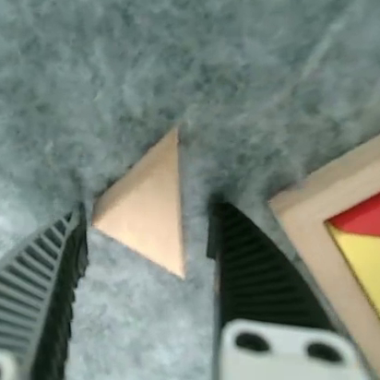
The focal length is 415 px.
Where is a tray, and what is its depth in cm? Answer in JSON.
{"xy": [358, 181], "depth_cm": 11.2}
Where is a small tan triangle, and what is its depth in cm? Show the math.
Location: (150, 200)
Opposite edges: (94, 207), (180, 202)
Span in pixels = √((180 - 94)² + (207 - 202)²) = 86 px
Real span ≈ 2.5 cm
Depth = focal length × real span / span in pixels = 415 × 2.5 / 86 = 12.1 cm
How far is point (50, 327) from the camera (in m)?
0.09
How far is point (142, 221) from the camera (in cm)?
11.8
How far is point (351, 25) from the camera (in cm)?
10.1
